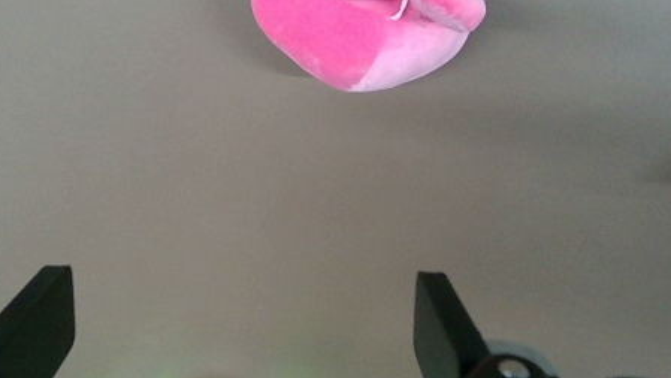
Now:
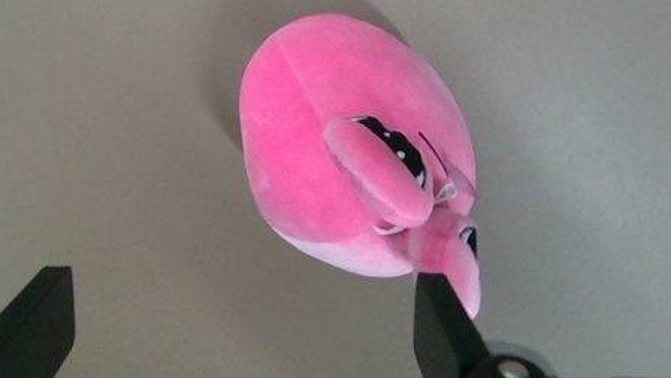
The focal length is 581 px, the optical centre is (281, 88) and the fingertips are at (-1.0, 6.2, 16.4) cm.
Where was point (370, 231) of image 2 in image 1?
[390, 23]
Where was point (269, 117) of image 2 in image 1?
[283, 21]
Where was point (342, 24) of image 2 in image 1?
out of view
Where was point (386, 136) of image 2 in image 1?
out of view
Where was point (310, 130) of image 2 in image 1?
[306, 1]
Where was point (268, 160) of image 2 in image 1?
[304, 45]
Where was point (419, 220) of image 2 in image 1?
out of view
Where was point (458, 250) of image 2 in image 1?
out of view
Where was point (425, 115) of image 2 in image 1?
out of view
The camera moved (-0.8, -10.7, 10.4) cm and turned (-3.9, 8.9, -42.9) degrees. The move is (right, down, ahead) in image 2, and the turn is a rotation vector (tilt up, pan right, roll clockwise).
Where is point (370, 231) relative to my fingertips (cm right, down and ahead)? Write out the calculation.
In image 1: (390, 23)
Lens distortion: small
Without the rotation = (390, 23) rotated by (3.9, -8.9, 42.9) degrees = (336, 47)
Shift in y = 47 - 231 = -184 px
Pixels from centre = 47 - 88 = -41 px
Depth = (focal length * move down - pixels from centre * move ahead) / shift = (581 * (-10.7) - (-41) * 10.4) / (-184) = (-6216.7 - (-426.4)) / (-184) = -5790.3 / (-184) = 31.5 cm
Right of the camera = (x - centre x) * depth / focal length = (370 - 281) * 31.5 / 581 = 4.8 cm
Down from the camera = (y - centre y) * depth / focal length = (231 - 88) * 31.5 / 581 = 7.8 cm
From the fingertips = (right, down, depth) - fingertips = (4.8, 7.8, 31.5) - (-1.0, 6.2, 16.4) = (5.8, 1.6, 15.1) cm
Between the fingers? no
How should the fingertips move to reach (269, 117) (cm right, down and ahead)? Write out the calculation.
In image 1: (283, 21)
Lens distortion: small
Without the rotation = (283, 21) rotated by (3.9, -8.9, 42.9) degrees = (260, -29)
Shift in y = -29 - 117 = -146 px
Pixels from centre = -29 - 88 = -117 px
Depth = (focal length * move down - pixels from centre * move ahead) / shift = (581 * (-10.7) - (-117) * 10.4) / (-146) = (-6216.7 - (-1216.8)) / (-146) = -4999.9 / (-146) = 34.2 cm
Right of the camera = (x - centre x) * depth / focal length = (269 - 281) * 34.2 / 581 = -0.7 cm
Down from the camera = (y - centre y) * depth / focal length = (117 - 88) * 34.2 / 581 = 1.7 cm
From the fingertips = (right, down, depth) - fingertips = (-0.7, 1.7, 34.2) - (-1.0, 6.2, 16.4) = (0.3, -4.5, 17.8) cm
Between the fingers? no
